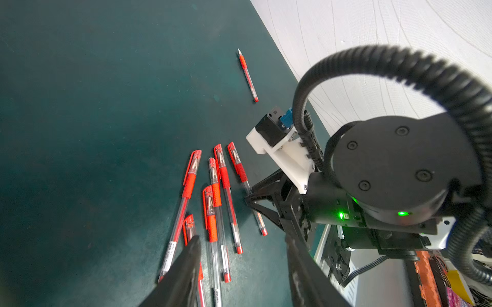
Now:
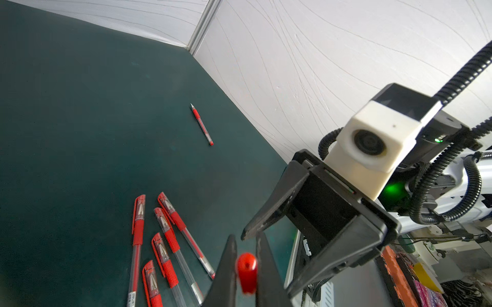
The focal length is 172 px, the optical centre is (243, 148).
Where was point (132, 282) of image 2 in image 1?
[174, 232]
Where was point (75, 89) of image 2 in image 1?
[119, 11]
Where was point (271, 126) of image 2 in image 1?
[320, 91]
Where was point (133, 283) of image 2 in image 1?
[175, 233]
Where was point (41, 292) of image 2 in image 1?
[93, 225]
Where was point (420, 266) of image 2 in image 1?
[455, 273]
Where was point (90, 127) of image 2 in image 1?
[134, 59]
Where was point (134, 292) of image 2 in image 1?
[175, 242]
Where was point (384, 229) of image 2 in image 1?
moved
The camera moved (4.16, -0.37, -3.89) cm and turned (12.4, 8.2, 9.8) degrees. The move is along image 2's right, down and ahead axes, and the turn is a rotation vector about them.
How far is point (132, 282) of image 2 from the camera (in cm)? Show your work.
Match in image 1: (174, 232)
Lens distortion: small, but non-square pixels can throw off triangulation
Estimated depth ~ 19.0 cm
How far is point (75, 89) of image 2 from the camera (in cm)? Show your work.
Match in image 1: (119, 11)
Lens distortion: small, but non-square pixels can throw off triangulation
Estimated depth ~ 28.8 cm
